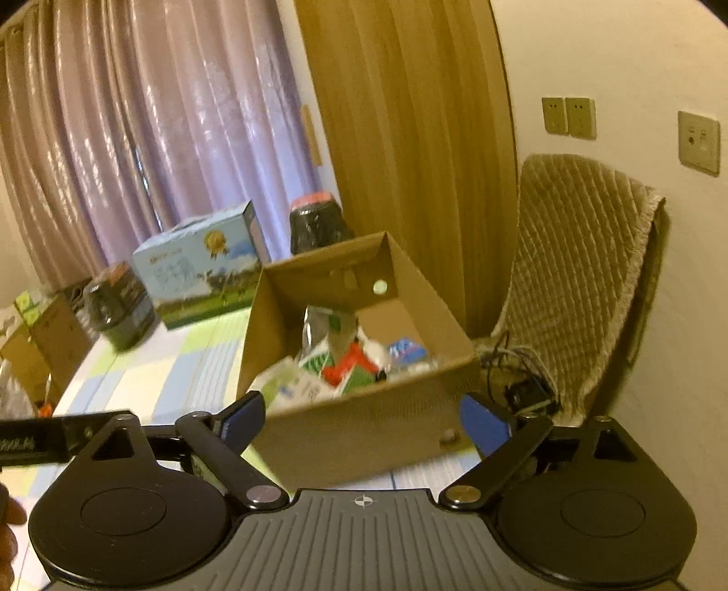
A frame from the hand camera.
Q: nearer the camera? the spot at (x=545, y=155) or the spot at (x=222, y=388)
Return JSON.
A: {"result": "spot at (x=222, y=388)"}
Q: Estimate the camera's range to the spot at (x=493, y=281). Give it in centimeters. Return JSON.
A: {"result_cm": 101.1}
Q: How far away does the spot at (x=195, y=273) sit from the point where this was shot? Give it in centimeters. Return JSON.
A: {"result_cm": 64.7}
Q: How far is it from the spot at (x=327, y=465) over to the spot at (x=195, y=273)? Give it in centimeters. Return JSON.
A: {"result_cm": 51.7}
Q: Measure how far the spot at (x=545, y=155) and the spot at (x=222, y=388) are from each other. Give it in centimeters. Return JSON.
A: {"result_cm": 82.6}
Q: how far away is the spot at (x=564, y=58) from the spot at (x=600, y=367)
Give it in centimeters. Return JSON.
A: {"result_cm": 66.5}
